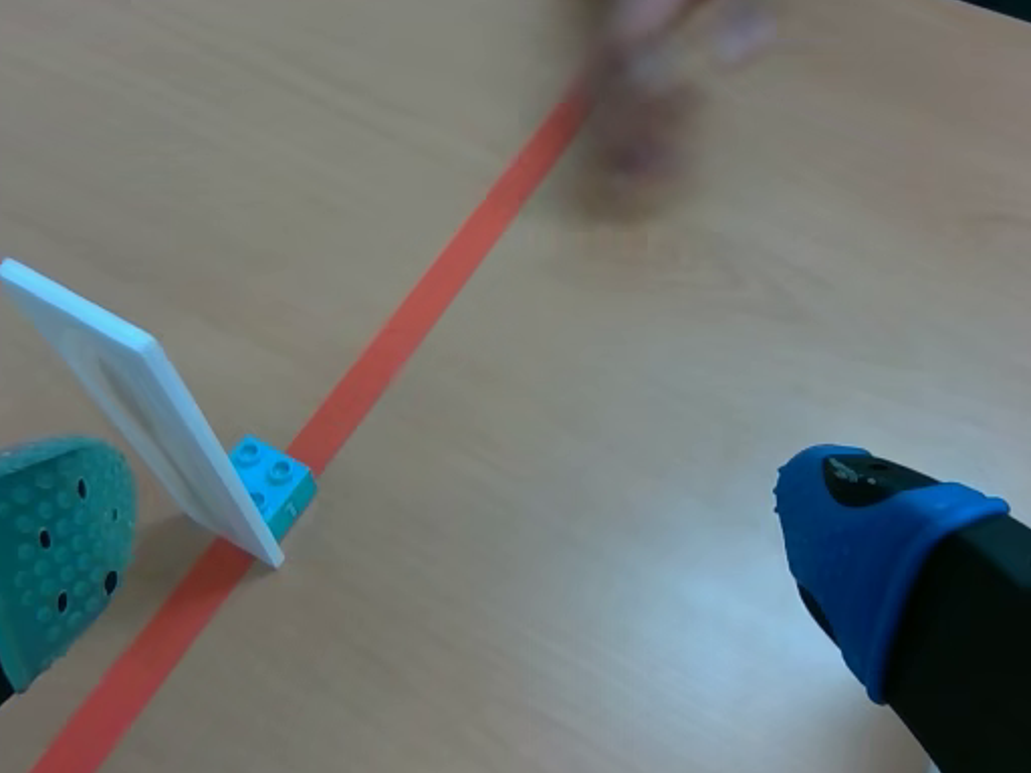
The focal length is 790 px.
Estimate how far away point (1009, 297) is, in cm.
40.4
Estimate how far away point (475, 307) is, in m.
0.387
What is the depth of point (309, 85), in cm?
45.5
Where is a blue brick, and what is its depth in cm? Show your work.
Pixel: (283, 487)
Edge pixels: (253, 437), (299, 515)
Size in the image = sqrt((299 - 253)^2 + (515 - 437)^2) = 91 px
Physical size ≈ 3.8 cm
Distance = focal length * physical size / size in the image = 790 * 3.8 / 91 = 33.0 cm
